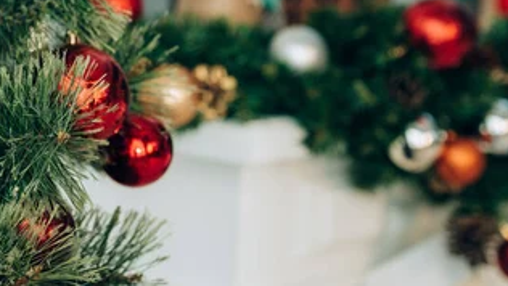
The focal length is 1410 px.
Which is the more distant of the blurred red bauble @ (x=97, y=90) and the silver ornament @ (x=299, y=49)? The silver ornament.
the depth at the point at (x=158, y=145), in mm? Roughly 1114 millimeters.
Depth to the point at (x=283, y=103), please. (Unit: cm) Roughly 173.8 centimeters.
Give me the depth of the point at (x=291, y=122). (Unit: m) Roughly 1.714 meters.
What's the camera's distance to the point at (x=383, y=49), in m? Roughly 1.735 meters.
